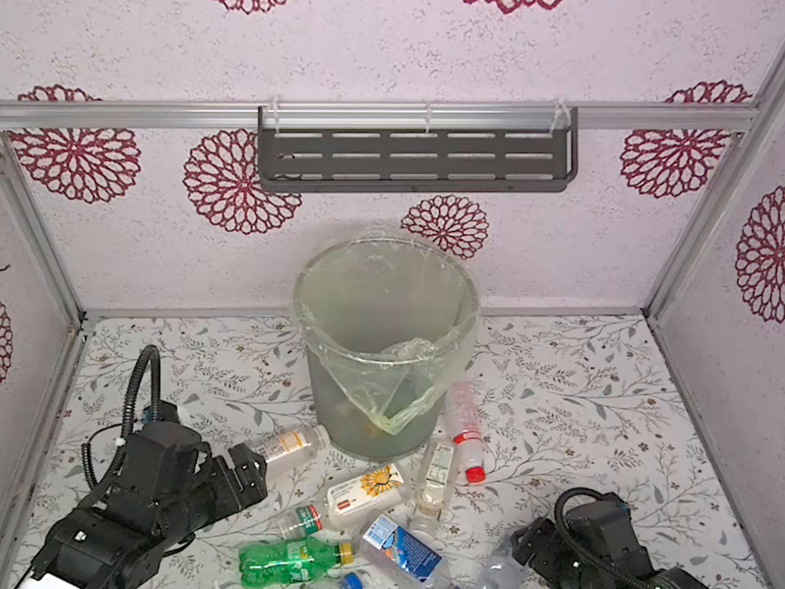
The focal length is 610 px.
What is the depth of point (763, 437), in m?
0.981
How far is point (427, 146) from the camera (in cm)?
95.1
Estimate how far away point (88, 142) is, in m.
0.997
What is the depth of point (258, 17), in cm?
85.7
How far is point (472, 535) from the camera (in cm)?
93.4
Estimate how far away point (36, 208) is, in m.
1.081
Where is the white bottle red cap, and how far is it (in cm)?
(462, 409), 102.0 cm
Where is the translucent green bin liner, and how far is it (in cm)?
(407, 308), 97.0 cm
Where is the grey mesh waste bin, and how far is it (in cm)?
(386, 337), 80.9 cm
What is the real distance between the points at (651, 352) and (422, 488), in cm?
57.2
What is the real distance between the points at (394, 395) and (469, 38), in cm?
52.5
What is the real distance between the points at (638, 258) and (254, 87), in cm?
78.4
